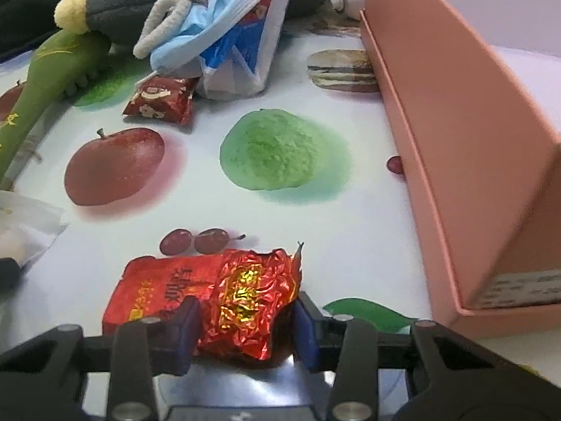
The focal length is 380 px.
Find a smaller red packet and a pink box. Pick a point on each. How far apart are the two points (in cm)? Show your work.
Smaller red packet: at (161, 100), depth: about 28.6 cm
Pink box: at (491, 102), depth: about 10.7 cm
Difference across the image: about 16.0 cm
Depth difference = 28.6 - 10.7 = 17.9 cm
Total distance = sqrt(difference across the image^2 + depth difference^2) = sqrt(16.0^2 + 17.9^2) = 24.0 cm
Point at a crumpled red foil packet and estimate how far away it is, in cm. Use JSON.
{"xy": [207, 291], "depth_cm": 14.2}
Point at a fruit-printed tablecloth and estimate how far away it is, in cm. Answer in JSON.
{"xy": [288, 67], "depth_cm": 34.0}
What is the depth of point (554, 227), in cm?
9.0
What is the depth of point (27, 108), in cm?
29.7
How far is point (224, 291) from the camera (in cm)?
13.9
